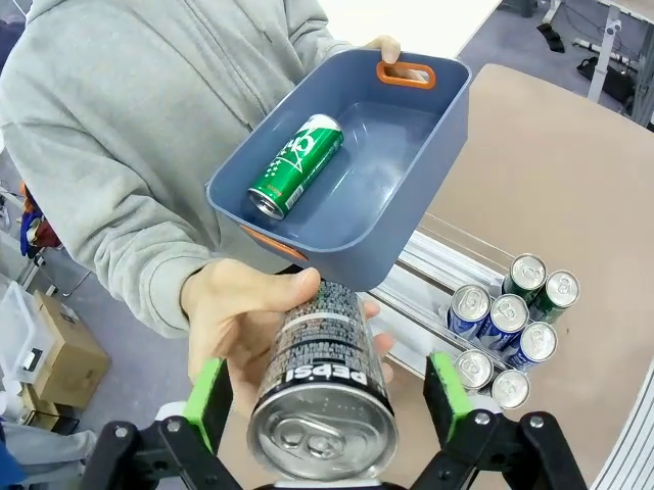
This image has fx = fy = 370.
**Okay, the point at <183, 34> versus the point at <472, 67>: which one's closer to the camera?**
The point at <183, 34>.

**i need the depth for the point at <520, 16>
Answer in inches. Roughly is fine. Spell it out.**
Eighty-seven inches.

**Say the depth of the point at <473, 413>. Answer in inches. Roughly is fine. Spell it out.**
Four inches.

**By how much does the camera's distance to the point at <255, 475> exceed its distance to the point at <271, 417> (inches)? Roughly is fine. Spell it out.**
Seventeen inches.

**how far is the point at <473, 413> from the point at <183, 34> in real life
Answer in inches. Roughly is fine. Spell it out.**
Nineteen inches.

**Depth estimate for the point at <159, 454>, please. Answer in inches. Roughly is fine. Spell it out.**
Three inches.

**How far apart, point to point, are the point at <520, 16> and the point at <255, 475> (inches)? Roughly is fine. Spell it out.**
One hundred twenty-six inches.

